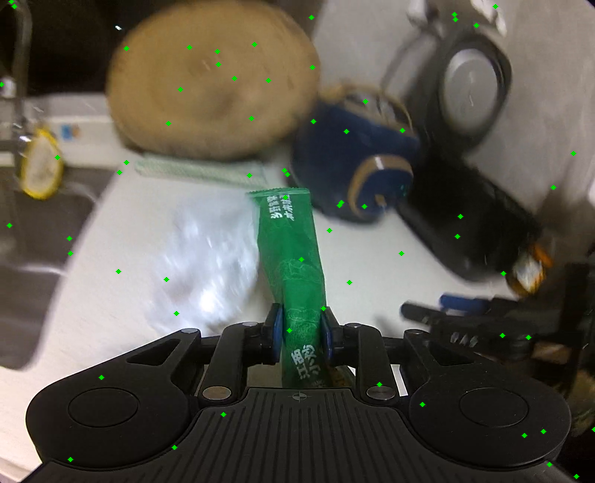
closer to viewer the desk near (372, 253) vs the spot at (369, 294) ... spot at (369, 294)
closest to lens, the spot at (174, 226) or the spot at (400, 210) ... spot at (174, 226)
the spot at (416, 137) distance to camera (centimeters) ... 40.0
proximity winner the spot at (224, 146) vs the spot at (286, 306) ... spot at (286, 306)
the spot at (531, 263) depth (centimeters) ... 46.5
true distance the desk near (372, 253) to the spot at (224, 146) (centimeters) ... 31.4
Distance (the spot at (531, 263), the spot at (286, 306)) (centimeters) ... 62.5
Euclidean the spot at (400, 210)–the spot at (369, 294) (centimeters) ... 32.0
